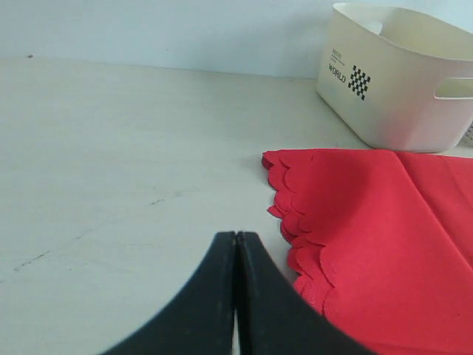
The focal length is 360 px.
Is the black checkered square at a distance of less than 0.66 m from the tips of the gripper fingers? (yes/no)
Yes.
